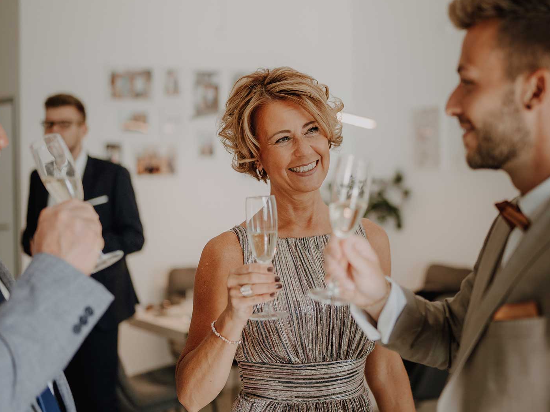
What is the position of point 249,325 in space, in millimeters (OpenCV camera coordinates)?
(-79, 364, 1856)

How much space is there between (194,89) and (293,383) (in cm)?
461

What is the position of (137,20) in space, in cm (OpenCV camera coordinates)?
(-132, -178, 578)

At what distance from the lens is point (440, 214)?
21.4 feet

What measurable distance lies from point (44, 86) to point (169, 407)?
3.28 metres

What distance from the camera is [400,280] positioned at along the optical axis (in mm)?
6963

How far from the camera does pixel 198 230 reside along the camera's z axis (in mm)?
6092

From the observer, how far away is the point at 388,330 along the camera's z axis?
1341 millimetres

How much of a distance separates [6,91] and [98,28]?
1055 millimetres

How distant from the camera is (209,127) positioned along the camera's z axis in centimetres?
609

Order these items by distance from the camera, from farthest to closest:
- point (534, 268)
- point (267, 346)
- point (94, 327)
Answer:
1. point (94, 327)
2. point (267, 346)
3. point (534, 268)

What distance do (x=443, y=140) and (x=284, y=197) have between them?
481 cm

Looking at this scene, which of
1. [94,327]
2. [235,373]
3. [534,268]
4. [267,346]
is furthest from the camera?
[235,373]

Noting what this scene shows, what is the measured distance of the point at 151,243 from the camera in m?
5.89

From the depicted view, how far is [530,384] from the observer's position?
0.99 m

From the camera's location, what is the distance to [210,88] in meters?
6.07

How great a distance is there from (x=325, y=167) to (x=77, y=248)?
3.18 ft

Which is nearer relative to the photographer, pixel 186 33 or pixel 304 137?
pixel 304 137

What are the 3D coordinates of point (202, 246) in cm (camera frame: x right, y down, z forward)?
(-74, 41, 615)

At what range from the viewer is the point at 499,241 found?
1.23 metres

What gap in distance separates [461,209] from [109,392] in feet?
13.6

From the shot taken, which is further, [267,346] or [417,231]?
[417,231]

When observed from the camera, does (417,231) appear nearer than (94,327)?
No
